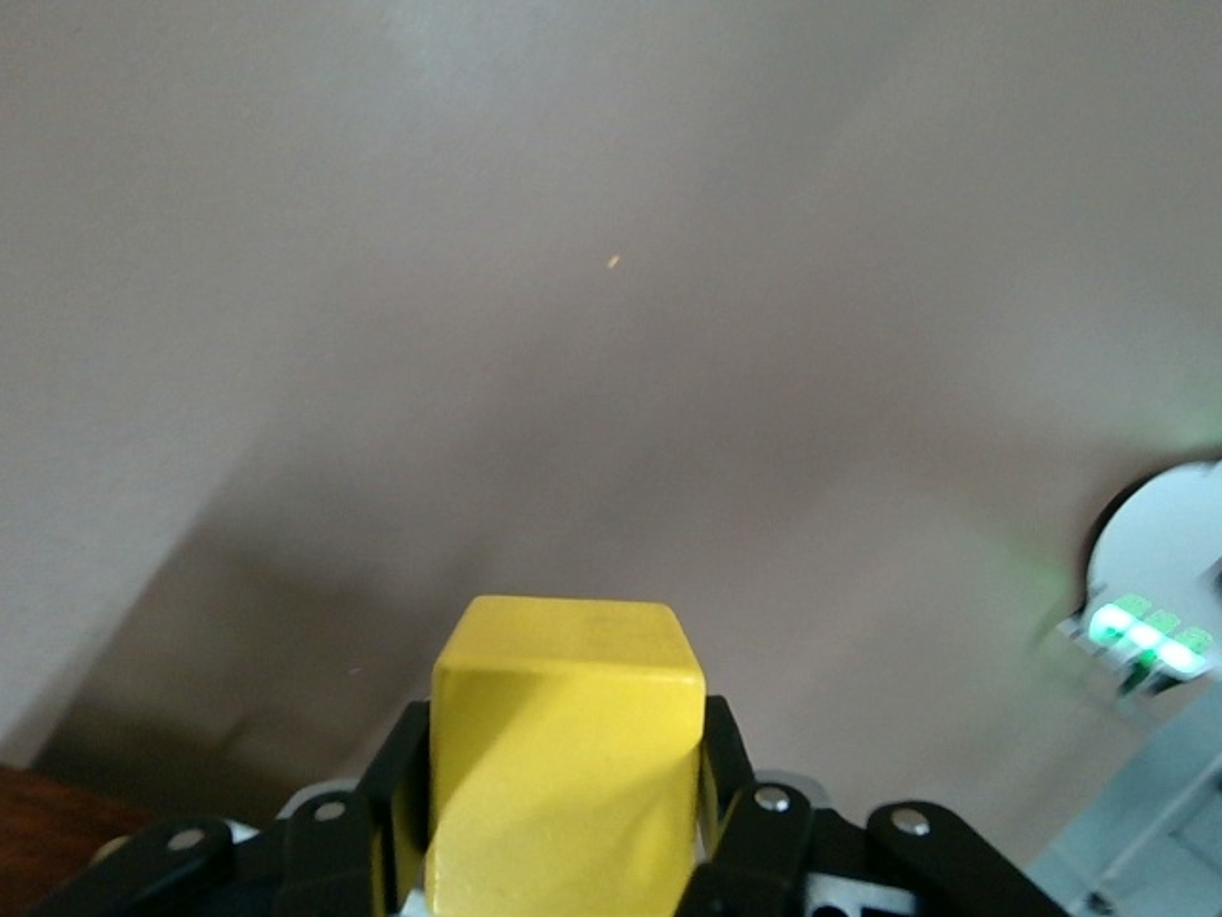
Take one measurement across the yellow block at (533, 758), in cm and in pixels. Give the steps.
Actual span ~ 4.8 cm
Endpoints: (432, 755), (695, 764)
Apparent span = sqrt((695 - 432)**2 + (764 - 755)**2) = 263 px
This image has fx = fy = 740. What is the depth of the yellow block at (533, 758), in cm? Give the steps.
Depth = focal length * actual span / apparent span = 740 * 4.8 / 263 = 13.5 cm
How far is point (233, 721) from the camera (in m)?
0.471
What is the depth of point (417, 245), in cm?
40.3
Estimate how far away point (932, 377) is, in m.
0.510
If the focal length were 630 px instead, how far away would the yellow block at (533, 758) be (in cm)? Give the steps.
Depth = focal length * actual span / apparent span = 630 * 4.8 / 263 = 11.5 cm
